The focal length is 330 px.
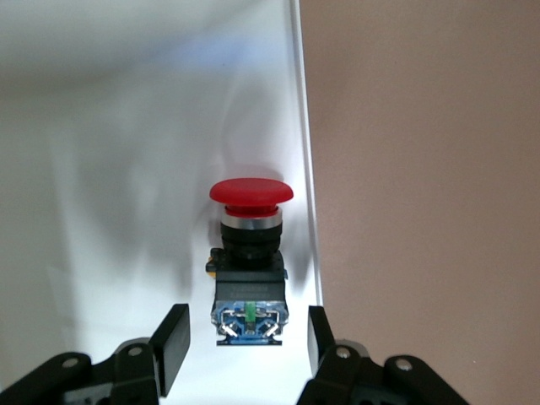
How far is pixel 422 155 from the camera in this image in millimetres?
317

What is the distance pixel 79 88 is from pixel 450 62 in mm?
306

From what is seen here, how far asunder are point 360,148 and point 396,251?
11.4 cm

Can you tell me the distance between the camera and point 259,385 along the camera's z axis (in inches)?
7.60

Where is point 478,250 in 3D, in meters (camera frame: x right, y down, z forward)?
(0.215, 0.048, 0.337)

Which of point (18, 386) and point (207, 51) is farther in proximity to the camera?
point (207, 51)

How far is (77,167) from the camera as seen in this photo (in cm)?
16.9

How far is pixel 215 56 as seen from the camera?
0.16m

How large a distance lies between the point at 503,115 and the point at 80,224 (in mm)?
368

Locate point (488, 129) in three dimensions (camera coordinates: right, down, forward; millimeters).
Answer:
(210, -72, 315)

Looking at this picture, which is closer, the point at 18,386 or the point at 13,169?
the point at 18,386

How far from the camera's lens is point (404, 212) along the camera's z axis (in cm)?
32.7

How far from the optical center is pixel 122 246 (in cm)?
17.8

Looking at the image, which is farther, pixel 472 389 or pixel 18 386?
pixel 472 389

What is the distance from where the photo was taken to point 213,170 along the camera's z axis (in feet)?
0.57

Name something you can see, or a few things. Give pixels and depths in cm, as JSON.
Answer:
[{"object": "red button", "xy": [251, 253], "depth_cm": 15.2}, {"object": "drawer", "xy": [126, 169], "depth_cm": 17.1}]

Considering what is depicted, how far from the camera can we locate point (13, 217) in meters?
0.17

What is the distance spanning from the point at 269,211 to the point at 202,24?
0.10 m
